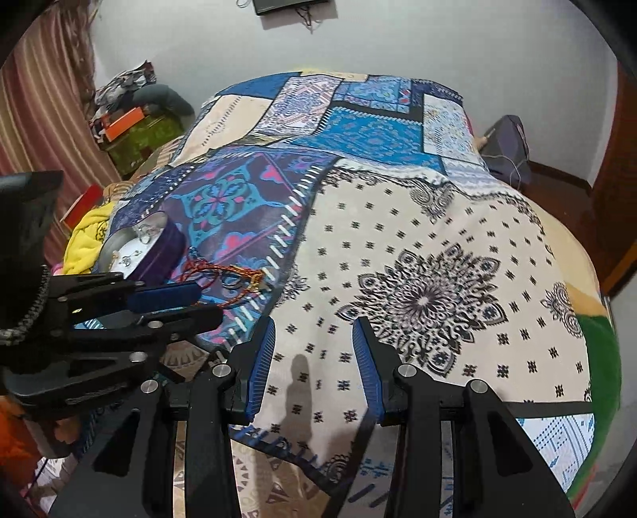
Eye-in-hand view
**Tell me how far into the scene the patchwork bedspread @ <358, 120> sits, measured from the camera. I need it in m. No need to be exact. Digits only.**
0.49

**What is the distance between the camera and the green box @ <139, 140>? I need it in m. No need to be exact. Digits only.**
1.15

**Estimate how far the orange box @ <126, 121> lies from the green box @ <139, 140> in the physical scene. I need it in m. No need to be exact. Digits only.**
0.17

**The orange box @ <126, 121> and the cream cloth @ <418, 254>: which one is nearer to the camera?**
cream cloth

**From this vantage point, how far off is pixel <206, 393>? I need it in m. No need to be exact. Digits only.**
0.06

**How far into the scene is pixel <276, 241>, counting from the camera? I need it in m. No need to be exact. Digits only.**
0.21

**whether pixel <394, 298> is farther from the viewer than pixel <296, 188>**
nope

